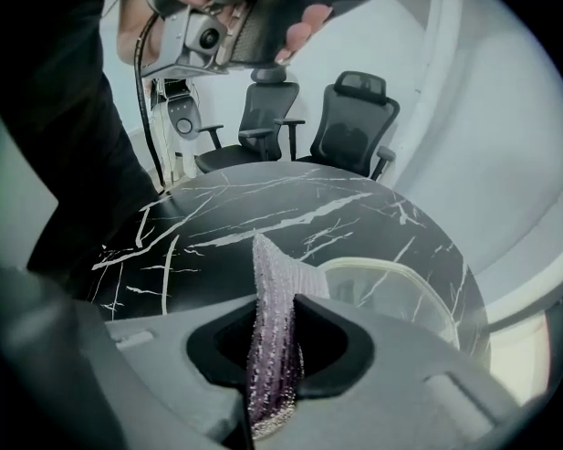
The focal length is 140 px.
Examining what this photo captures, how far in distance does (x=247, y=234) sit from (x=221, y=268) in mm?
59

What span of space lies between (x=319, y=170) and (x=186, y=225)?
32.5 cm

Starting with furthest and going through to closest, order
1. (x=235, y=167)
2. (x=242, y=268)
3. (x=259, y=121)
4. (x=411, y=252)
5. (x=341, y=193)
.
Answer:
(x=259, y=121) > (x=235, y=167) > (x=341, y=193) > (x=411, y=252) > (x=242, y=268)

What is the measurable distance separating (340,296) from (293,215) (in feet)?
0.44

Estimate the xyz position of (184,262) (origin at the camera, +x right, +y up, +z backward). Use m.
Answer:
(-0.123, -0.047, -0.151)

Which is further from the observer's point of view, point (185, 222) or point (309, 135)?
point (309, 135)

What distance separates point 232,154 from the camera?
0.99 m

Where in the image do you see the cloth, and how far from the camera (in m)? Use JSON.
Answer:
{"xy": [272, 319], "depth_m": 0.078}

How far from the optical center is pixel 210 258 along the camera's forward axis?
0.16 metres

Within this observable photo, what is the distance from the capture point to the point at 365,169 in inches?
33.40

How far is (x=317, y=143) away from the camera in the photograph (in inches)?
37.90

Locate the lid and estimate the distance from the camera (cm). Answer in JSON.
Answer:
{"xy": [392, 284], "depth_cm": 14.9}

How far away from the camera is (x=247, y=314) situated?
0.07m

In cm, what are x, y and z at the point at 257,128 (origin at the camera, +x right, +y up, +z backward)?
(-19.8, 79.2, -98.0)

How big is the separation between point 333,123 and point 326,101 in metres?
0.17

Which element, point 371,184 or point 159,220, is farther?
point 371,184

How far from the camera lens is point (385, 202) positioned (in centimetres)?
27.9

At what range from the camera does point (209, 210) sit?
213mm

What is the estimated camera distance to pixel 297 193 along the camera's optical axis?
0.854ft
